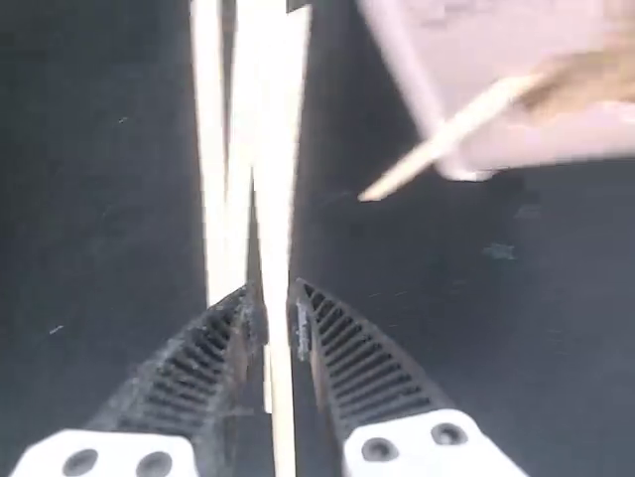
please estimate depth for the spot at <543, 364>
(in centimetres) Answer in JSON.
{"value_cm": 28.3}
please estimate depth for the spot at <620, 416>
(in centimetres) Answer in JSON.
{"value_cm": 30.7}
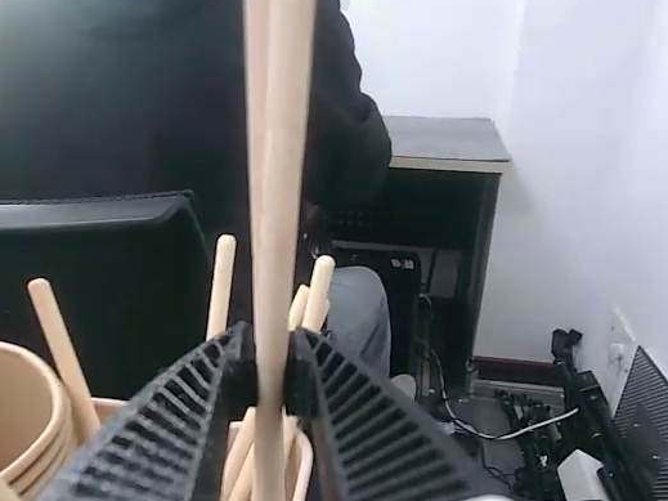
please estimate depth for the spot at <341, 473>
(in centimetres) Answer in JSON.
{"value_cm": 9.2}
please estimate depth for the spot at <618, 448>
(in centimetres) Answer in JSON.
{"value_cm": 101.3}
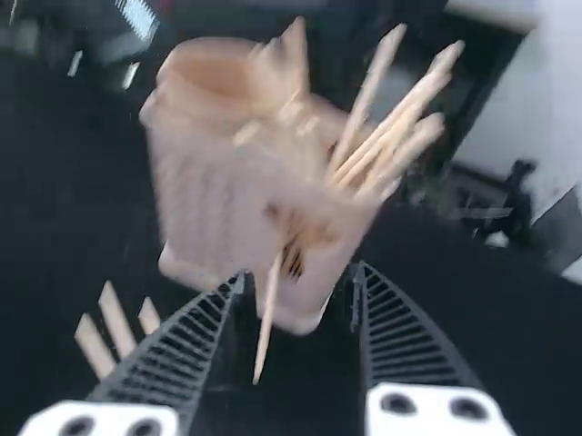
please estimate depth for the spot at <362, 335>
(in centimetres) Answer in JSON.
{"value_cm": 9.6}
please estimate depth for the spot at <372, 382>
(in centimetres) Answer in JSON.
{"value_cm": 8.4}
